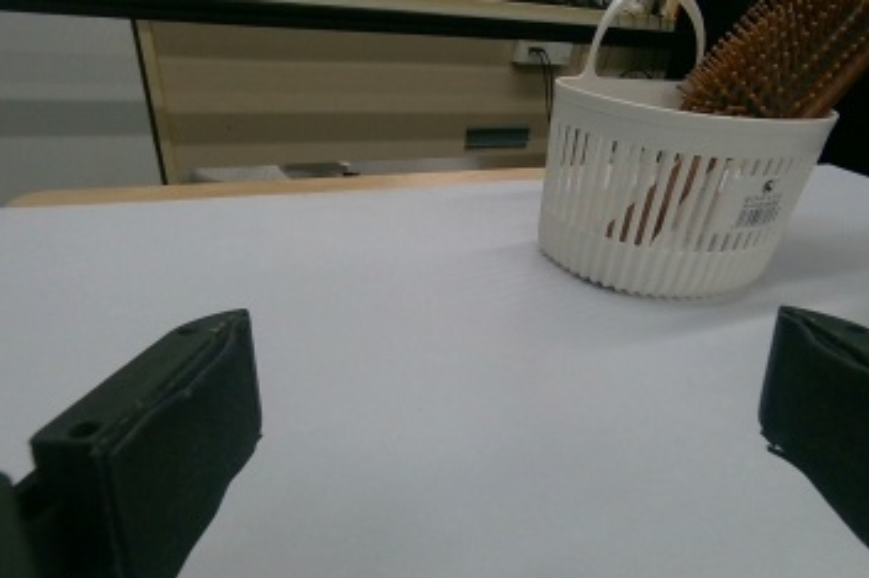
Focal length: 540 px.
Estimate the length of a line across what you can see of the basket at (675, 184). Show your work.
True span: about 14.3 cm
Edge pixels: (554, 113), (780, 234)
Apparent span = sqrt((780 - 554)^2 + (234 - 113)^2) = 256 px
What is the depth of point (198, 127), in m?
1.276
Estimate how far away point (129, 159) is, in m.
1.220
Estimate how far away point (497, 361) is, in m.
0.238
